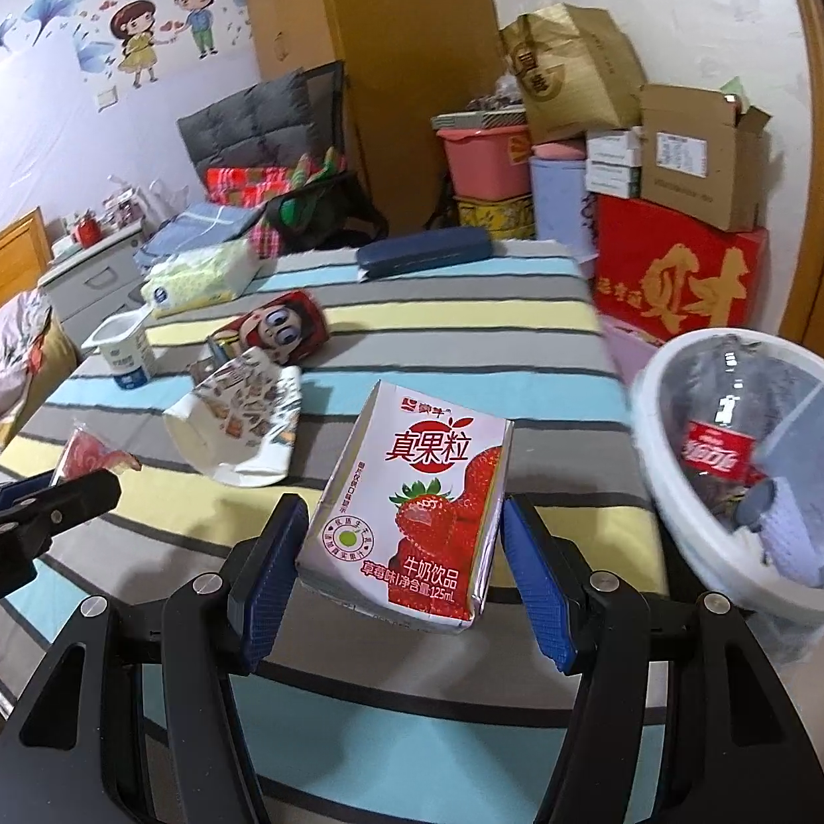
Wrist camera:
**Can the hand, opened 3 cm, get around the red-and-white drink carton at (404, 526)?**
no

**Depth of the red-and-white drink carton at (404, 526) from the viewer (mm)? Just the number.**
108

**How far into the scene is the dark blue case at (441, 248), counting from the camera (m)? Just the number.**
0.402

